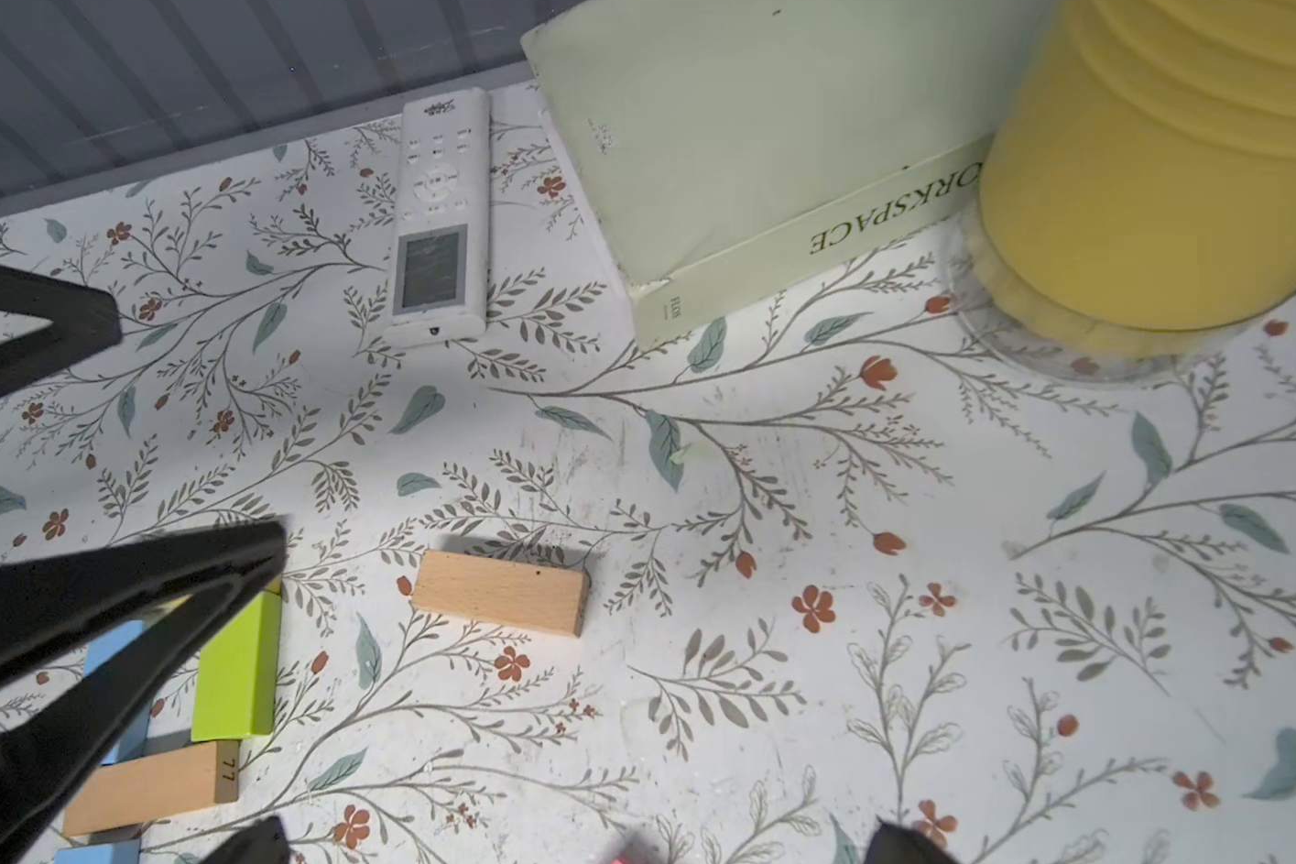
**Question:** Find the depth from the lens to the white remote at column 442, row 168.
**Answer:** The camera is 34.8 centimetres from the white remote at column 442, row 168.

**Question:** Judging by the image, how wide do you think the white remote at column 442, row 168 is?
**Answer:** roughly 5.2 centimetres

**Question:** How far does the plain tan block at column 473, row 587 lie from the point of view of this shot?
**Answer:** The plain tan block at column 473, row 587 sits about 26.9 centimetres away.

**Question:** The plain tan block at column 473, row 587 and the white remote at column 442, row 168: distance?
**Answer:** Roughly 22.8 centimetres in a straight line.

